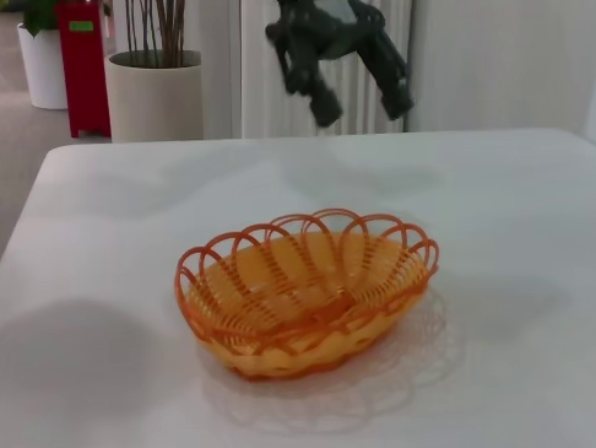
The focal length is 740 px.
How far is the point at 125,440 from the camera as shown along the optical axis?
0.36 m

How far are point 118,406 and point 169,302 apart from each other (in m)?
0.11

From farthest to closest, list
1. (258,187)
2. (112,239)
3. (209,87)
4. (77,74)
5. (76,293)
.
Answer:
(77,74) → (209,87) → (258,187) → (112,239) → (76,293)

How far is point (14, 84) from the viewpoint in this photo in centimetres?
404.8

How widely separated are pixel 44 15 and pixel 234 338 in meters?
3.23

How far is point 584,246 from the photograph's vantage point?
567mm

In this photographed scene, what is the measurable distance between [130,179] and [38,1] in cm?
288.0

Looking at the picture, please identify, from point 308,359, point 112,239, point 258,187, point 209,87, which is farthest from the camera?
point 209,87

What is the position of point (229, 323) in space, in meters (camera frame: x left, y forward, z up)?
(0.042, 0.457, -0.061)

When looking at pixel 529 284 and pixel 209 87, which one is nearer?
pixel 529 284

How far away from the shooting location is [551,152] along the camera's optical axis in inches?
30.88

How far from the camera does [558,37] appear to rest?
915mm

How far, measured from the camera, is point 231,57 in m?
1.96

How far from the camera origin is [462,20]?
4.138ft

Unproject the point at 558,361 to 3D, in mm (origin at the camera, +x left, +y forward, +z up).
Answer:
(-148, 422, -78)

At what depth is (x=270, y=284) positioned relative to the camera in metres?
0.49

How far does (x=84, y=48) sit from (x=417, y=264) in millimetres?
2848

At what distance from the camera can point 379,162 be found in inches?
29.66

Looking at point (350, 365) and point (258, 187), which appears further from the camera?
point (258, 187)

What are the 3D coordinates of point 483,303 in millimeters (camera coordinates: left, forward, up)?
(-121, 485, -52)

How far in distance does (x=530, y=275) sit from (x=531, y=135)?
14.31 inches

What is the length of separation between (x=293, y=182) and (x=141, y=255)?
198 mm

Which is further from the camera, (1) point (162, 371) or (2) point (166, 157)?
(2) point (166, 157)
